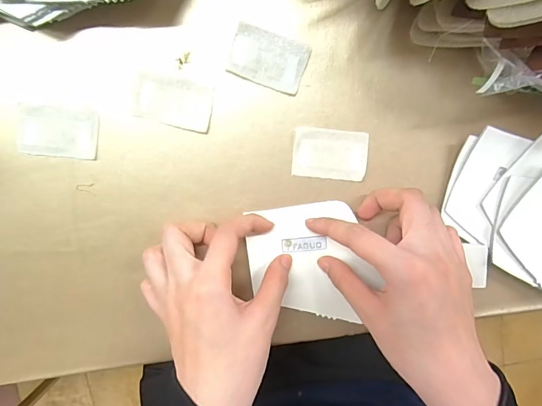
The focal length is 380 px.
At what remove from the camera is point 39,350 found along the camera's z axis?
293 millimetres

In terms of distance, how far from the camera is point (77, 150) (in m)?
0.27

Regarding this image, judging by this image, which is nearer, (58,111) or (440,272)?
(440,272)

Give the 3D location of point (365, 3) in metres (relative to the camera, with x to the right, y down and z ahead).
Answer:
(0.066, -0.140, 0.265)

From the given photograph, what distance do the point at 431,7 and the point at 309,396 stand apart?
336mm

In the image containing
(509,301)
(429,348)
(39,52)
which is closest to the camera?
(429,348)

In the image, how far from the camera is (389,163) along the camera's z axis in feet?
0.93

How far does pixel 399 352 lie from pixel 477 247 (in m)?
0.11

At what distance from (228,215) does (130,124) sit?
96mm

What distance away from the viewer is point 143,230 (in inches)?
11.19

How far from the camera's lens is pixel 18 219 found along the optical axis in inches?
10.93

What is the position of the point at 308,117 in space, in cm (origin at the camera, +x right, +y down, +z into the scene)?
(2.7, -6.3, 27.6)

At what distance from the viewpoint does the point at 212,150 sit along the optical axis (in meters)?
0.28

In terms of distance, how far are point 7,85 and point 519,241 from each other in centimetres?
38.4

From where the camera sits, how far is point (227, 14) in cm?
26.3

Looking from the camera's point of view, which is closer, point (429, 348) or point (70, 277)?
point (429, 348)

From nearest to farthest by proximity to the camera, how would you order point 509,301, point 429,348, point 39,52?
1. point 429,348
2. point 39,52
3. point 509,301

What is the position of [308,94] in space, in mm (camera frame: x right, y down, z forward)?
(27, -79, 273)

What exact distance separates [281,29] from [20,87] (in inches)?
7.30

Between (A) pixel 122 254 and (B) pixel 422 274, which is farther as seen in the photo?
(A) pixel 122 254

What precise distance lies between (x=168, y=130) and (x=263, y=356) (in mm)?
168

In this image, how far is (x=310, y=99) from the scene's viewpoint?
10.81 inches

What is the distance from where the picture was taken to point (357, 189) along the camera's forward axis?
0.28m
